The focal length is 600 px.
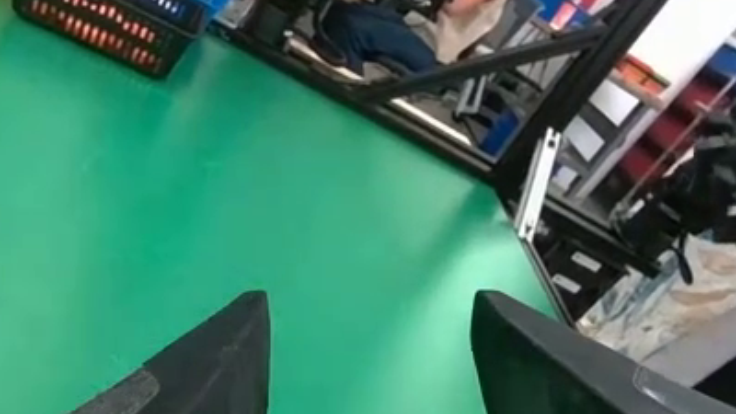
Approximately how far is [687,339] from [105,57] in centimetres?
196.1

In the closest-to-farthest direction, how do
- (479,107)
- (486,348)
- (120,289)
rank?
1. (486,348)
2. (120,289)
3. (479,107)

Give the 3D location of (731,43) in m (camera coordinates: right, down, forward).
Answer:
(2.137, -0.967, 3.711)

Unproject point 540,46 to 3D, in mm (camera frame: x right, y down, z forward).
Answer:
(199, -187, 718)

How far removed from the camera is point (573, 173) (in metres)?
3.56

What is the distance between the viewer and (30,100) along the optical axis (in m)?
0.39

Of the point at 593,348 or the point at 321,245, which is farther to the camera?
the point at 321,245

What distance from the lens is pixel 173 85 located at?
536 millimetres

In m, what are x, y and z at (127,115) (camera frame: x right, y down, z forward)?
(-0.187, -0.072, 0.450)

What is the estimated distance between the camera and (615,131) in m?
3.50

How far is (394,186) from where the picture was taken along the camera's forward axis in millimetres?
639

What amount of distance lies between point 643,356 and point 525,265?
1.60 m

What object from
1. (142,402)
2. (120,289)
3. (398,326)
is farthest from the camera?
(398,326)

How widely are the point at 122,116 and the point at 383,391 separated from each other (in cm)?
27.9

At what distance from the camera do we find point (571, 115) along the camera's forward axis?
76.8 centimetres

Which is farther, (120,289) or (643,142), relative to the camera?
(643,142)

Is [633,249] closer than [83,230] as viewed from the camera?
No

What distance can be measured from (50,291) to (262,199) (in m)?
0.21

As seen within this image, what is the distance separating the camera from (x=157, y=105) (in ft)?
1.61

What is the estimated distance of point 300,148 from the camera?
23.05 inches

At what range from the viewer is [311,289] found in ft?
1.31

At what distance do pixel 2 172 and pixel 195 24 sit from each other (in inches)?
11.30

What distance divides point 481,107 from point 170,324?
11.085 ft
